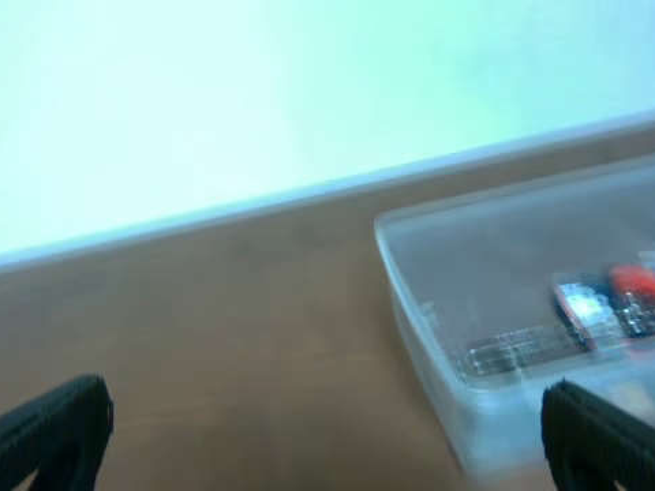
Tell me which of the surface at <280, 210> and the surface at <183, 364> sits nearer to the lens. Reply in plain English.

The closer one is the surface at <183, 364>.

How far into the scene is the surface at <306, 364>, counting from the camera? Reply in plain English.

Roughly 39.4 cm.

depth from camera for the surface at <44, 304>
Reply in plain English.

53.2 cm.

Based on this photo, what's the distance between the surface at <127, 393> and the surface at <221, 343>? Reply in plain English.

About 9.3 cm.

Looking at this photo, what's the depth of the surface at <201, 158>? Reply in plain English.

That's 58.8 cm.

From where this photo was taken, how far away is the surface at <221, 343>? Reply in plain English.

It's 43.3 cm away.

